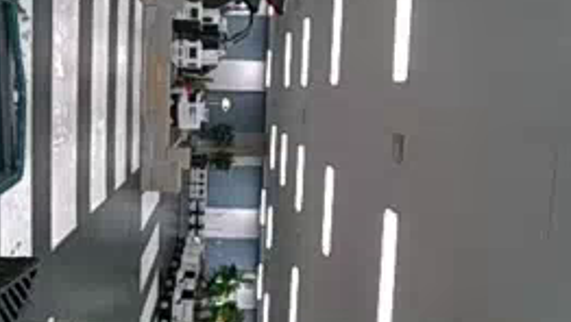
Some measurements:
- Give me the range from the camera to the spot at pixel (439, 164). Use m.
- I'd estimate 3.586 m.
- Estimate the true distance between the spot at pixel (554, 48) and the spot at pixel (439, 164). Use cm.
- approx 131.4 cm
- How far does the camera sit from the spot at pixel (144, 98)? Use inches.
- Approximately 253.7 in.
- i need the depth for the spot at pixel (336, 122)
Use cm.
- It's 650.1 cm away.
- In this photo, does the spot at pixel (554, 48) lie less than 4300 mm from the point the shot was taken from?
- Yes
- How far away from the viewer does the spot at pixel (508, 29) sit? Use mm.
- Roughly 2767 mm from the viewpoint.
